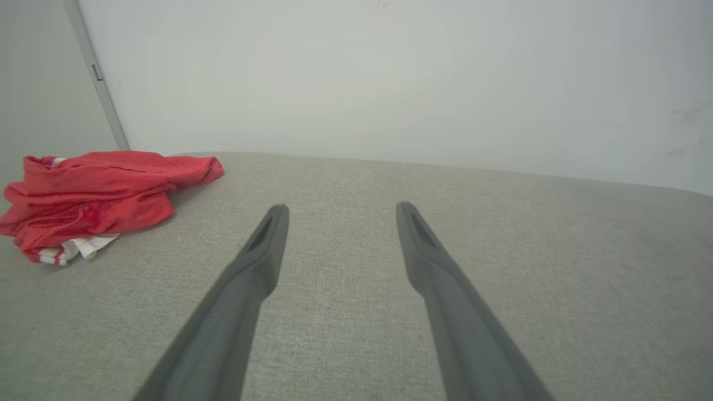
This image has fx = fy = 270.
(1) In the actual world, pixel (230, 316) is how far from pixel (547, 128)? Roughly is fine.
Solution: around 30 inches
(2) In the actual world, pixel (633, 298) is how far from pixel (308, 166)? Roughly is fine.
Solution: around 17 inches
(3) In the actual world, pixel (237, 77) is how far from pixel (390, 163)? Roughly is fine.
Solution: around 16 inches
(4) how far away is pixel (308, 166) from the camera in this shot
Roughly is fine.
Solution: around 18 inches
(5) From this vantage point, how far off is pixel (547, 128)? Roughly is fine.
Solution: around 24 inches
